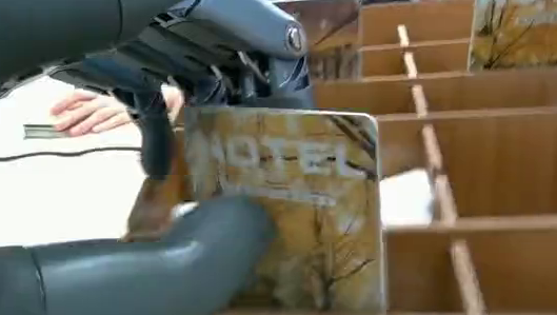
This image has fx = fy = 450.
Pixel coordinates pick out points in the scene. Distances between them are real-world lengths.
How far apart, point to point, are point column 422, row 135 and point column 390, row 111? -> Around 2.6cm, point to point.
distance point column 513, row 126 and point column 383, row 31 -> The distance is about 7.8cm.
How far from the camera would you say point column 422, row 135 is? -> Its depth is about 15.6cm.
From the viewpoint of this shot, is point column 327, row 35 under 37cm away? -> yes
